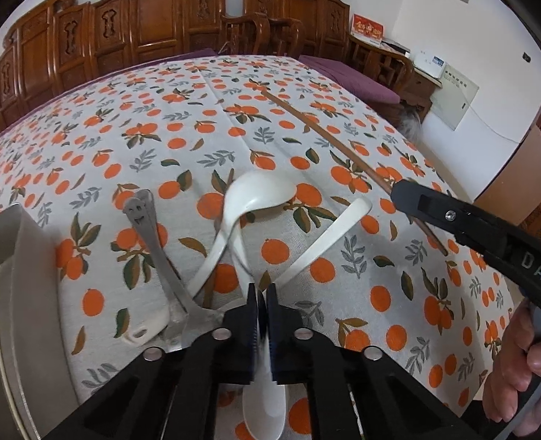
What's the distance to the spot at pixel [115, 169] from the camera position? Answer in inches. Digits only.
7.3
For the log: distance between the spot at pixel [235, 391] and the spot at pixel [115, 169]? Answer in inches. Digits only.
8.9
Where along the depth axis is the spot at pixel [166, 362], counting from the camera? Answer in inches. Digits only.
2.4
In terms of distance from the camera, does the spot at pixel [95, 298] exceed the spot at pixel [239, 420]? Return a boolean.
true
